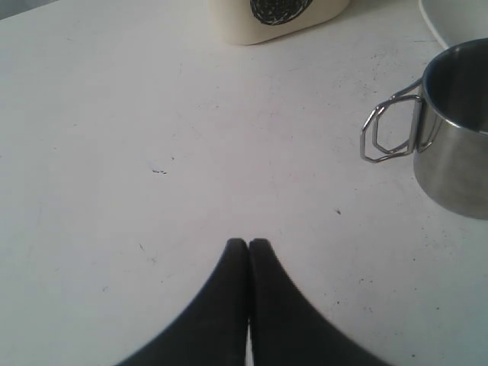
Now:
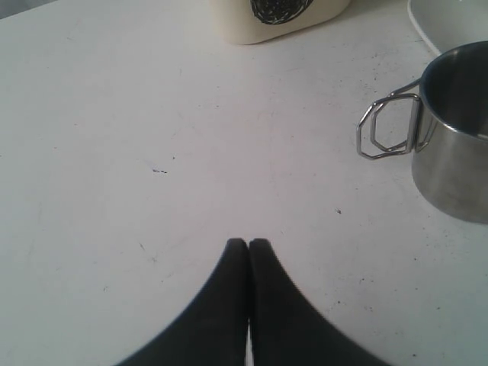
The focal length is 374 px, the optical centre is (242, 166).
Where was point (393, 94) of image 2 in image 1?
[394, 96]
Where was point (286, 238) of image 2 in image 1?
[285, 238]
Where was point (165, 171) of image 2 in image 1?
[165, 172]
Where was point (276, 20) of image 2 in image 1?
[275, 20]
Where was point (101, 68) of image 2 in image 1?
[101, 68]
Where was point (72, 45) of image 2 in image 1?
[72, 46]
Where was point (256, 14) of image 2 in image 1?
[255, 15]
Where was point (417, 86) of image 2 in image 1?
[418, 86]
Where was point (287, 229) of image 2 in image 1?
[286, 230]
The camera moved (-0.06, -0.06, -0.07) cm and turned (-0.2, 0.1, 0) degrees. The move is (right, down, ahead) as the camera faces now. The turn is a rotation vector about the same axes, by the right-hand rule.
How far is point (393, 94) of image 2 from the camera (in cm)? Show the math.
Match in image 1: (394, 96)
Lens distortion: small
Without the rotation = (394, 96) rotated by (0.2, -0.1, 0) degrees = (393, 95)
Disparity in y = 95 - 94 = 1 px, too small to triangulate
Depth by eye ≈ 31.5 cm
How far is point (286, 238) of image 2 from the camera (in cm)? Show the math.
Match in image 1: (285, 238)
Lens distortion: small
Without the rotation = (285, 238) rotated by (0.2, -0.1, 0) degrees = (284, 237)
Disparity in x = 284 - 286 = -2 px, too small to triangulate
Depth by eye ≈ 25.2 cm
